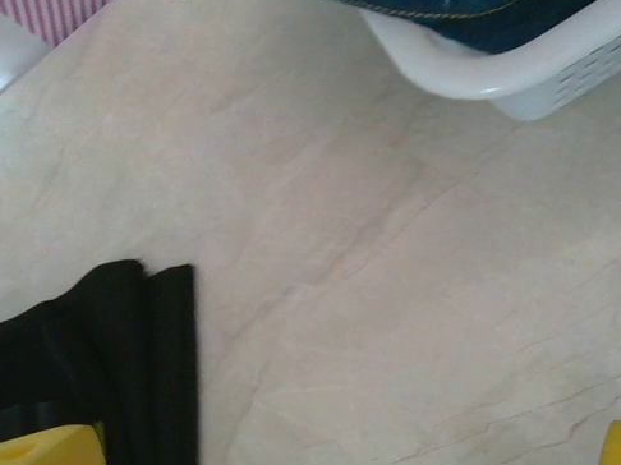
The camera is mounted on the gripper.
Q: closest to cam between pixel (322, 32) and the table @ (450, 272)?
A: table @ (450, 272)
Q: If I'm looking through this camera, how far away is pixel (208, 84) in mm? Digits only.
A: 375
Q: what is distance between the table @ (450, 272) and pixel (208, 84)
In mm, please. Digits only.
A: 230
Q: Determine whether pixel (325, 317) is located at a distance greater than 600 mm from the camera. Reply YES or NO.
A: NO
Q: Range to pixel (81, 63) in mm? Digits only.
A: 462
